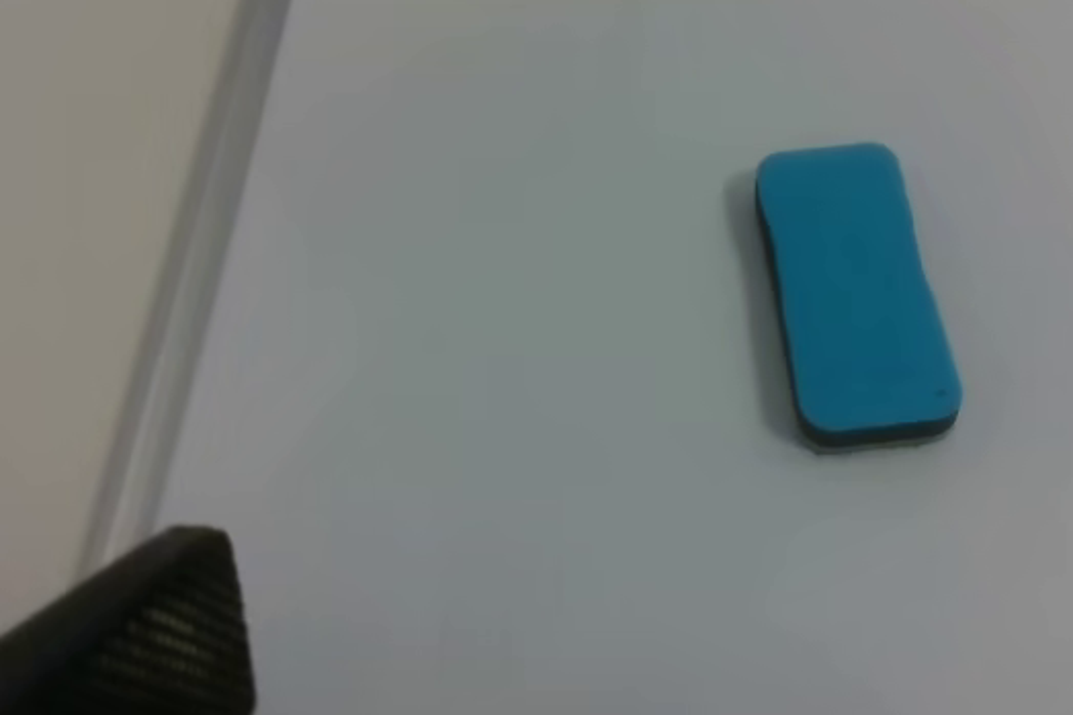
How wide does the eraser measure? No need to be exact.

My estimate is 47 mm.

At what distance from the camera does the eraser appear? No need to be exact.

Around 385 mm.

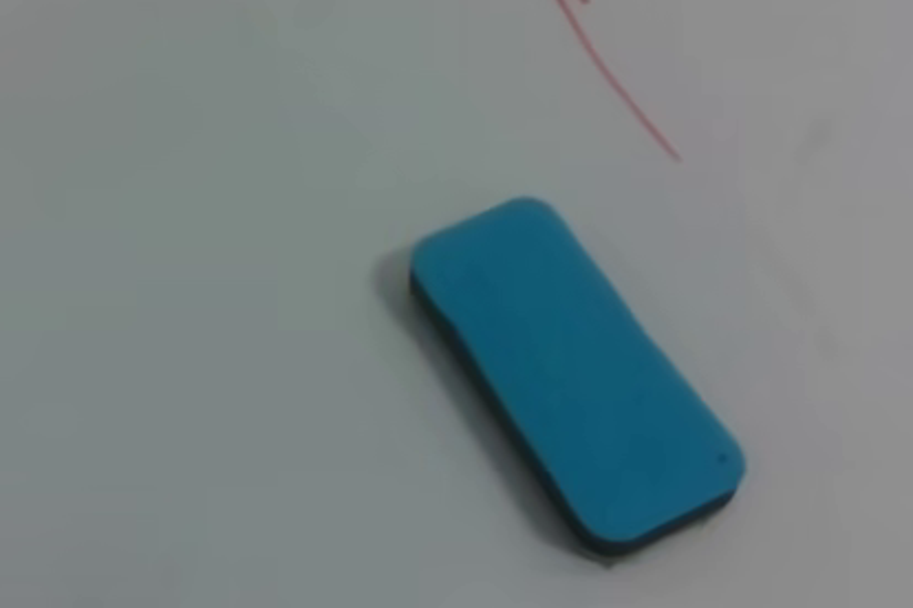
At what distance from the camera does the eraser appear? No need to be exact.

Around 370 mm.

